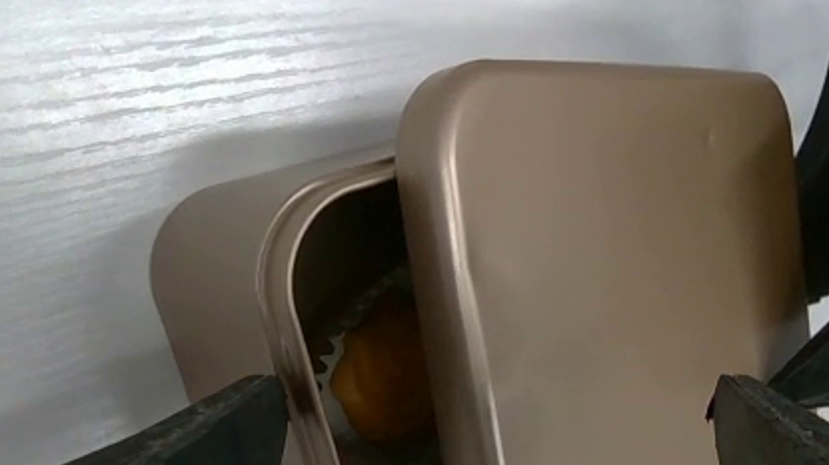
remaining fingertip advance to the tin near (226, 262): 2 centimetres.
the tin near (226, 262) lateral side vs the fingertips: Left.
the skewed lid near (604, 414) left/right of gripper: Right.
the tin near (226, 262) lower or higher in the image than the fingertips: Higher.
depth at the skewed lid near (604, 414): 19 centimetres.
